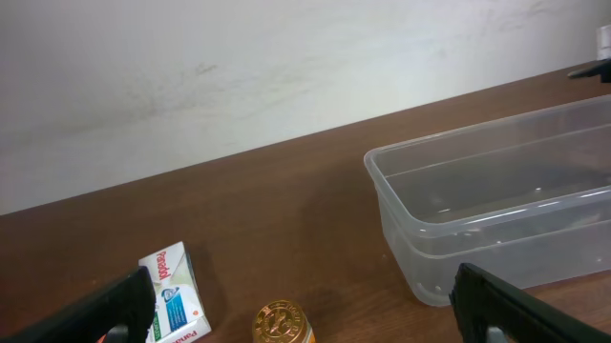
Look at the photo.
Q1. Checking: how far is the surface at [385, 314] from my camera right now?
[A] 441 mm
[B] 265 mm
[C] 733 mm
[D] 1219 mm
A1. B

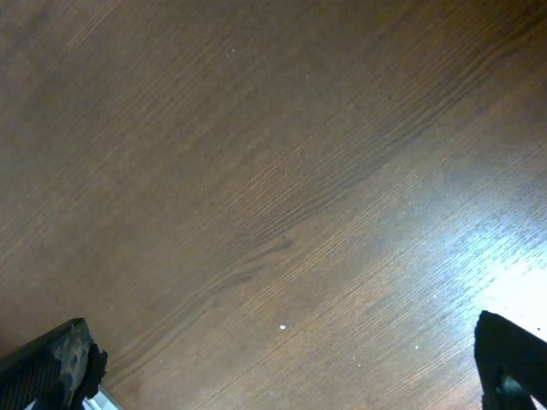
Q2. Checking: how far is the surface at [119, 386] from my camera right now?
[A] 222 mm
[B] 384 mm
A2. B

